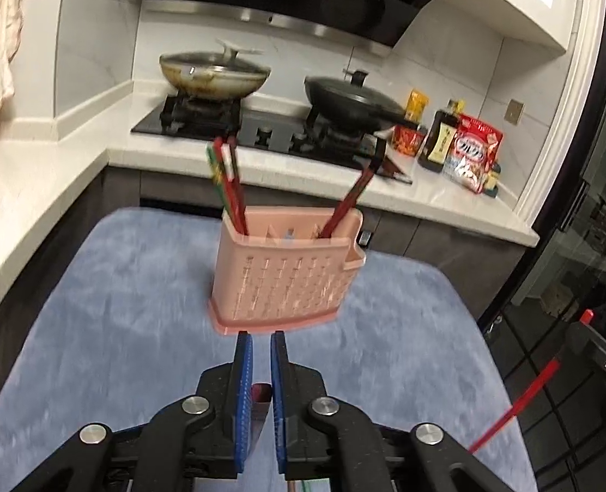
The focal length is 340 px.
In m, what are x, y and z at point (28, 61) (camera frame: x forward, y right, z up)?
(0.456, -0.573, 0.413)

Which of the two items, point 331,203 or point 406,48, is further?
point 406,48

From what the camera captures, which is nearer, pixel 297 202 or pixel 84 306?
pixel 84 306

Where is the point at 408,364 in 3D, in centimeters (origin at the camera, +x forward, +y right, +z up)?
(44.7, 15.6, -16.8)

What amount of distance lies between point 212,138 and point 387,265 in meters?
0.50

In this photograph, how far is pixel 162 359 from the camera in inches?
13.35

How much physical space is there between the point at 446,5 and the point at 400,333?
127.9 centimetres

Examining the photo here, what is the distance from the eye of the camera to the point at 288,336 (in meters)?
0.43

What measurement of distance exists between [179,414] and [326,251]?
1.031 feet

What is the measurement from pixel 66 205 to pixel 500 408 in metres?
0.78

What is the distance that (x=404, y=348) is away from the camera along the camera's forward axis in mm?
471

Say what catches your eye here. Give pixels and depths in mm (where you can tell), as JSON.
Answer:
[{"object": "pink holder", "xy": [288, 275], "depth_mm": 376}, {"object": "dark red chopstick", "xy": [261, 393]}, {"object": "blue mat", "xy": [129, 314], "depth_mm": 372}]

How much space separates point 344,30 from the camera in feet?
3.22

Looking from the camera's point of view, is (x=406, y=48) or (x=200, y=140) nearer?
(x=200, y=140)

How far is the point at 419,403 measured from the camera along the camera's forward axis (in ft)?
1.29

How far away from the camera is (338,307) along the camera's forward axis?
1.569 feet

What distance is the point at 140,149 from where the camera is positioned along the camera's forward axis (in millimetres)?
637

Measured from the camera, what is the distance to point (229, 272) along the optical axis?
354mm
